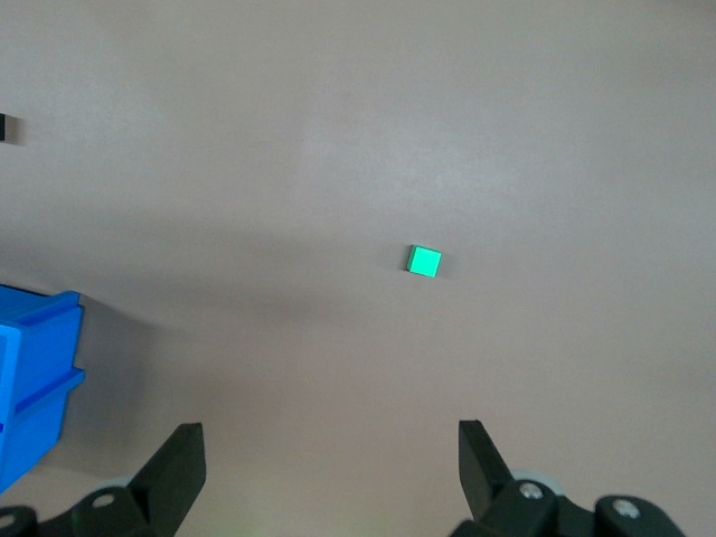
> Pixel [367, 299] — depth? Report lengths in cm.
63.2 cm
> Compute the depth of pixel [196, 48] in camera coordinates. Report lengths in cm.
57.4 cm
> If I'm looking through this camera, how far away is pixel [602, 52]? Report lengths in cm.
57.6 cm
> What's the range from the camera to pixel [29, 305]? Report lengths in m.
0.553 m
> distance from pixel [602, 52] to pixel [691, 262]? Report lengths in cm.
32.6 cm
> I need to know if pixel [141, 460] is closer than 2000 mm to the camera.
Yes
